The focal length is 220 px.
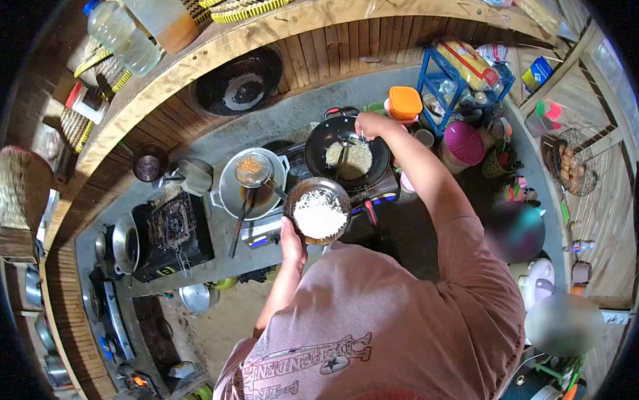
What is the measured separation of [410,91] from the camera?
0.851 meters

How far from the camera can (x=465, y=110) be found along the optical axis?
2.701 feet

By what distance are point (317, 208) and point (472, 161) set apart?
0.718 m

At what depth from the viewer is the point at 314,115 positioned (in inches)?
39.05

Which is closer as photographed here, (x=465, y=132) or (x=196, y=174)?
(x=465, y=132)

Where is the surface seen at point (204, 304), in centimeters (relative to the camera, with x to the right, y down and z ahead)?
(-95.0, 84.4, 141.9)

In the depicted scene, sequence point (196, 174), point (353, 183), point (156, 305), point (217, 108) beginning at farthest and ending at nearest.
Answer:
point (156, 305)
point (196, 174)
point (353, 183)
point (217, 108)

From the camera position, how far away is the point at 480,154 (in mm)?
751

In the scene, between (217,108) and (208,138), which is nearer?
(217,108)

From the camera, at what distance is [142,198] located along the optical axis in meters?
1.046

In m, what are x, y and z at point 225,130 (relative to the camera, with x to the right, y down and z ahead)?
(-0.421, -0.313, 0.864)

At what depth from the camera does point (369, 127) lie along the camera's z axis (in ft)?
1.766

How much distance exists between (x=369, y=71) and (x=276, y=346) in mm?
969

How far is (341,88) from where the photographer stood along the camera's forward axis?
2.805ft

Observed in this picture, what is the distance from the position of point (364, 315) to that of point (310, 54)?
0.784m

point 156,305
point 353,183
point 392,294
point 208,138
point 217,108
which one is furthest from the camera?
point 156,305

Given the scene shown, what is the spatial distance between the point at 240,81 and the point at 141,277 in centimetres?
131.6

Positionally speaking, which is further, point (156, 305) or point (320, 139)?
point (156, 305)

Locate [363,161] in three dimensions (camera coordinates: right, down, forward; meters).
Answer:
(0.178, -0.155, 0.849)

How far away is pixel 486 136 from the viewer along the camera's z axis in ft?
2.445

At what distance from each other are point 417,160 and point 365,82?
0.603m

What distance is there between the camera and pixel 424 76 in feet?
2.630

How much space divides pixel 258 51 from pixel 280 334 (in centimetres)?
67.4
